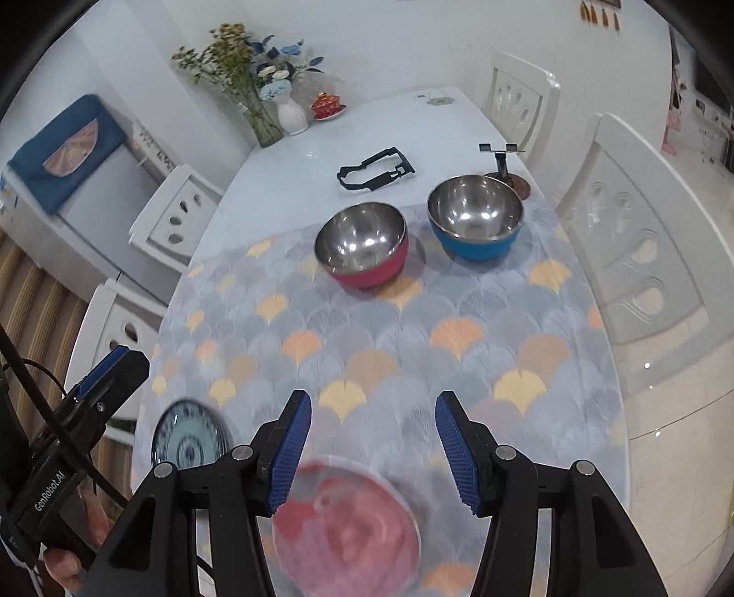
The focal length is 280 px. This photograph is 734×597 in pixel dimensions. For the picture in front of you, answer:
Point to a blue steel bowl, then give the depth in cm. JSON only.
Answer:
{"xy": [476, 218], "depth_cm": 32.7}

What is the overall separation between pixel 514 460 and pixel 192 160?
1.140 m

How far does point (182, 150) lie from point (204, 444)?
0.969 m

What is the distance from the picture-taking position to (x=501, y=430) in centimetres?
23.6

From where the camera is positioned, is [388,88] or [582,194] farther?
[388,88]

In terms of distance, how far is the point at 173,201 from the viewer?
64.1 cm

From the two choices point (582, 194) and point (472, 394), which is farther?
point (582, 194)

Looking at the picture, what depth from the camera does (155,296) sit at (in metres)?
0.975

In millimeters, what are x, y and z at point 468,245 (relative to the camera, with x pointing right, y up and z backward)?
(109, 86, -286)

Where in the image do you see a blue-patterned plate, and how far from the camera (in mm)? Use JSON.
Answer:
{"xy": [190, 441], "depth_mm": 323}

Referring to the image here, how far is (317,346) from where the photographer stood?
346mm

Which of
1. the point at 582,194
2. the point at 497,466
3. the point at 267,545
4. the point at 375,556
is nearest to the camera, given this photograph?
the point at 497,466

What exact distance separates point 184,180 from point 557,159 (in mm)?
1007

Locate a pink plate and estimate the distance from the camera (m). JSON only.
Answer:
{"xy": [347, 525], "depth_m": 0.224}

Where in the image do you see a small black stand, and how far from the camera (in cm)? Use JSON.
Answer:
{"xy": [502, 163], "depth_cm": 35.7}

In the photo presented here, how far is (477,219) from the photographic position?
1.069 feet

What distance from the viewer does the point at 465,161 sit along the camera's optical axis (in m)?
0.448

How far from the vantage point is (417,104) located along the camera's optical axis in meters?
0.646

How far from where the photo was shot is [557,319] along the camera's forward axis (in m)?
0.261

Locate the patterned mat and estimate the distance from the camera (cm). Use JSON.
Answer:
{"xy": [413, 331], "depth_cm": 31.5}

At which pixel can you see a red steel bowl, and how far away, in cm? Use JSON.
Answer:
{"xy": [362, 245], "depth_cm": 37.0}

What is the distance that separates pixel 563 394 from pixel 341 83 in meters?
1.040

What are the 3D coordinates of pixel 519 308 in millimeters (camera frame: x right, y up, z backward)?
(169, 19, -284)
